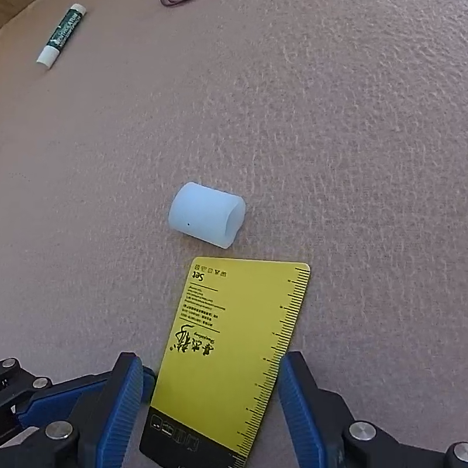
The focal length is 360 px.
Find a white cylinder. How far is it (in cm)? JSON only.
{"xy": [210, 214], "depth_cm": 13.9}
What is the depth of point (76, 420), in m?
0.08
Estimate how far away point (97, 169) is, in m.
0.20
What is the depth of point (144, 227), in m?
0.17
